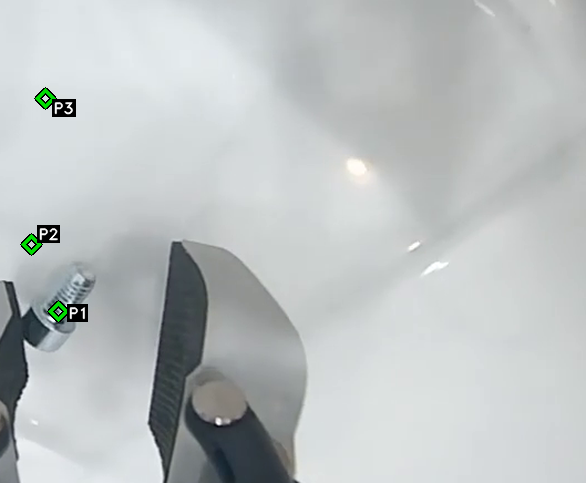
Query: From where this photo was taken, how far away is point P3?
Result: about 11.5 cm
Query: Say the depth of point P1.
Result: about 13.3 cm
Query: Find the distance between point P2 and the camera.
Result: about 12.9 cm
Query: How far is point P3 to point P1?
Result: about 5.7 cm
